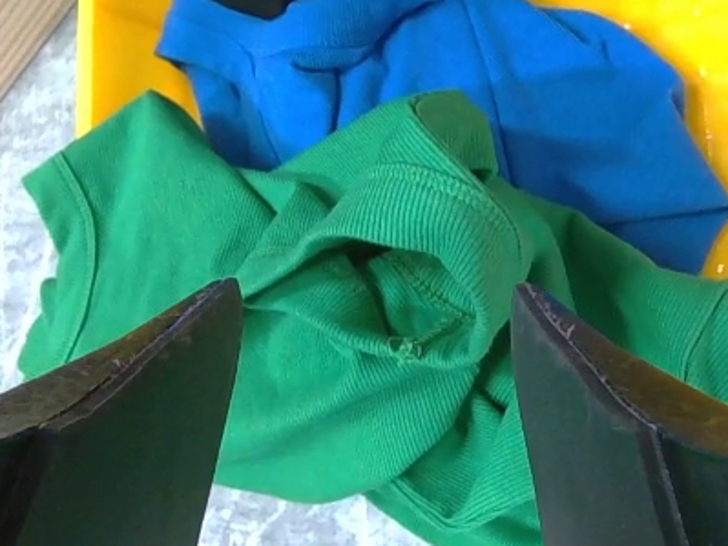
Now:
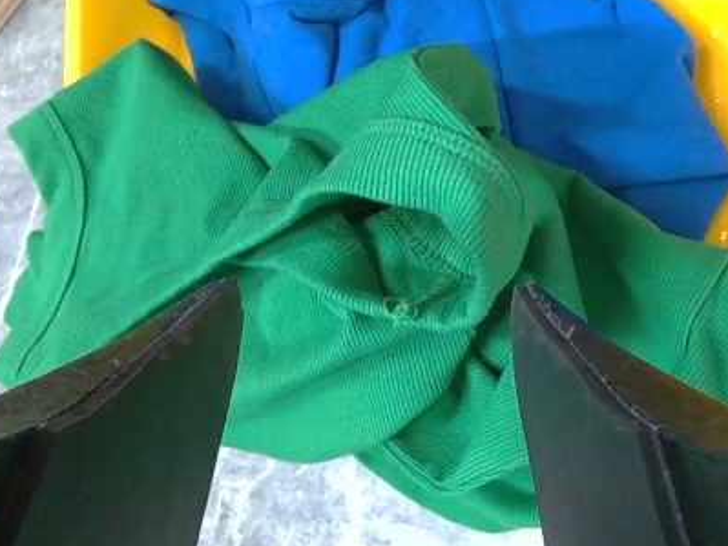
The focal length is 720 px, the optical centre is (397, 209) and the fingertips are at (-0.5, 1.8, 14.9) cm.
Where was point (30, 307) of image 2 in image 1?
[42, 353]
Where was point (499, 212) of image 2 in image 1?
[496, 252]
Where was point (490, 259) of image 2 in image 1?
[489, 297]
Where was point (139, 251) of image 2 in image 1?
[149, 296]
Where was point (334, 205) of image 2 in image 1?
[338, 248]
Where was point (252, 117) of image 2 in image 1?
[258, 164]
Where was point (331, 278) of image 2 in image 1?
[336, 319]
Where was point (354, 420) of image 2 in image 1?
[363, 459]
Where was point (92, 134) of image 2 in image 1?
[103, 183]
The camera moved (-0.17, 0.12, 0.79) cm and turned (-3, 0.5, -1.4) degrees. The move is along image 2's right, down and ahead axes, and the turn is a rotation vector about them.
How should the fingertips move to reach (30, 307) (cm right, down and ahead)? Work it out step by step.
Match in image 1: (42, 353)
Lens distortion: small
Without the rotation = (42, 353) rotated by (3, -0.5, 1.4) degrees = (34, 306)
Shift in x = 34 - 30 = 4 px, too small to triangulate
Depth by eye ≈ 32.1 cm
Right of the camera ≈ -16.6 cm
Down from the camera ≈ 4.4 cm
From the fingertips = (right, down, depth) - fingertips = (-16.6, 4.4, 32.1) - (-0.5, 1.8, 14.9) = (-16.1, 2.6, 17.2) cm
Between the fingers? no
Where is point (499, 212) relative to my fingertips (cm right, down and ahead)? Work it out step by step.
Match in image 1: (496, 252)
Lens distortion: small
Without the rotation = (496, 252) rotated by (3, -0.5, 1.4) degrees = (489, 217)
Shift in x = 489 - 499 = -10 px
Pixels from centre = 489 - 397 = 92 px
Depth = (focal length * move right - pixels from centre * move ahead) / shift = (720 * (-0.17) - 92 * 0.79) / (-10) = (-122.4 - 72.68) / (-10) = -195.08 / (-10) = 19.5 cm
Right of the camera = (x - centre x) * depth / focal length = (499 - 397) * 19.5 / 720 = 2.8 cm
Down from the camera = (y - centre y) * depth / focal length = (212 - 209) * 19.5 / 720 = 0.1 cm
From the fingertips = (right, down, depth) - fingertips = (2.8, 0.1, 19.5) - (-0.5, 1.8, 14.9) = (3.3, -1.7, 4.6) cm
Between the fingers? no
